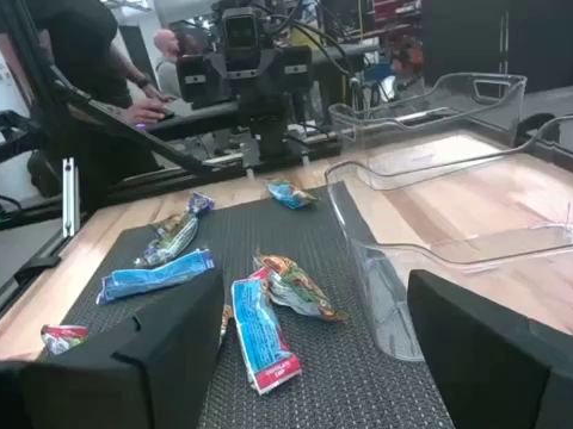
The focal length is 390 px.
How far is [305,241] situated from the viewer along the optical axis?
474 millimetres

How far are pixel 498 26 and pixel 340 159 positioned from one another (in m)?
4.572

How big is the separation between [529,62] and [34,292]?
5121 mm

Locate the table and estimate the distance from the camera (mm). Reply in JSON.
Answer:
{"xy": [423, 205], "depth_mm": 497}

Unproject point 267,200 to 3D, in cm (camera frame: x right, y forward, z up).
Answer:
(-2.9, 61.1, 2.1)

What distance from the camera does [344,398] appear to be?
10.48 inches

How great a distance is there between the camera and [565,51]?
13.655 feet

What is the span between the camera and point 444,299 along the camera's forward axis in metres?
0.087

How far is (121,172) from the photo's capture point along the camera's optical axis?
0.812 m

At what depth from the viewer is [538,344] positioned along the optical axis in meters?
0.065

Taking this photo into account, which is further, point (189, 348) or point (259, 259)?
point (259, 259)

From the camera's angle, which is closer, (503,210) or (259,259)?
(259,259)

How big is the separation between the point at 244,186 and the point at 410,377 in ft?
1.594

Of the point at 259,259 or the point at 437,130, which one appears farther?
the point at 437,130

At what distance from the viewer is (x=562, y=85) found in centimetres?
427.8

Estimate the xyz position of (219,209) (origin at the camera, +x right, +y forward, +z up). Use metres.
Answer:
(-0.108, 0.622, 0.008)

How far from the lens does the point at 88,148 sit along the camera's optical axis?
71.0 centimetres

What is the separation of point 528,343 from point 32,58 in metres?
0.770
